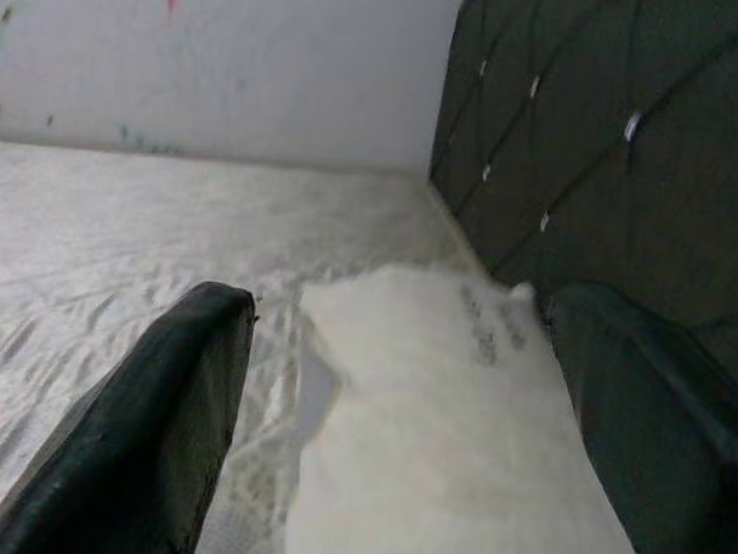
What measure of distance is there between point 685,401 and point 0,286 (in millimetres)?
916

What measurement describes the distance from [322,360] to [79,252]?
0.594 m

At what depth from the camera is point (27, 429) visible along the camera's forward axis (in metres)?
0.538

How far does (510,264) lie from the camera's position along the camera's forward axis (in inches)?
33.48

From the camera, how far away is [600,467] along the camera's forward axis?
8.8 cm

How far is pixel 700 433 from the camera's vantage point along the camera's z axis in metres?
0.063

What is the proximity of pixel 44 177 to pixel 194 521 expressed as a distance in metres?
1.297

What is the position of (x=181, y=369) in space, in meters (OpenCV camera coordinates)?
(-0.026, 0.013, 0.068)

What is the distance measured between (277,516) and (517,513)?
0.260 meters

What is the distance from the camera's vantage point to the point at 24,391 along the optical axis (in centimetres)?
58.3

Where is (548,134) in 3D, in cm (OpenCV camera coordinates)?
(26.8, -21.4, 74.5)

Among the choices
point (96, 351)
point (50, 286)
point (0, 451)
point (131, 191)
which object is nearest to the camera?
point (0, 451)

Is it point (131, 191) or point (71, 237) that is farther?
point (131, 191)

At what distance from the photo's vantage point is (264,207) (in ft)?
3.657

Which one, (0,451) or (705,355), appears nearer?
(705,355)

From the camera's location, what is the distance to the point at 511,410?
0.411 metres

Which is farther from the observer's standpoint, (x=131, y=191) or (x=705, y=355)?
(x=131, y=191)

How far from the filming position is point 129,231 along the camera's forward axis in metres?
0.948

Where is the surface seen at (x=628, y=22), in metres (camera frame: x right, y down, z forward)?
(0.300, -0.295, 0.576)

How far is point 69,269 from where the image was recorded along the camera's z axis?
81.4 centimetres

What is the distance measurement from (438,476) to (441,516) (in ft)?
0.094

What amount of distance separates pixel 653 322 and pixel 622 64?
2.023 feet

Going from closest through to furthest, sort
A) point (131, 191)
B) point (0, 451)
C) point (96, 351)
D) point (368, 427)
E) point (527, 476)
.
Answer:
point (527, 476) < point (368, 427) < point (0, 451) < point (96, 351) < point (131, 191)
